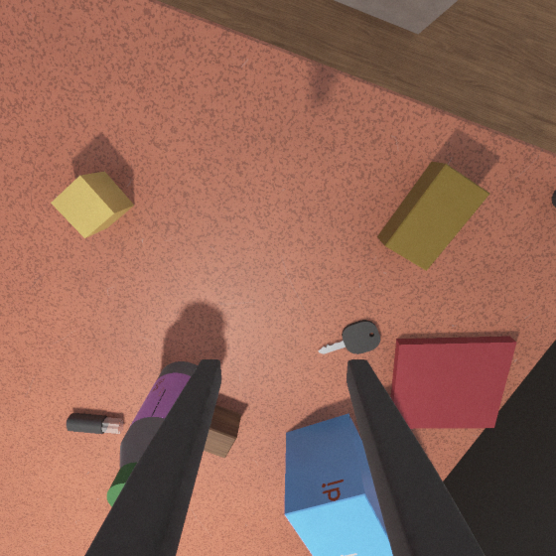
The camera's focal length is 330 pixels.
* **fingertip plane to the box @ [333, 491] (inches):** 2.2
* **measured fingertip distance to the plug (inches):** 9.9
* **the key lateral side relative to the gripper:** right
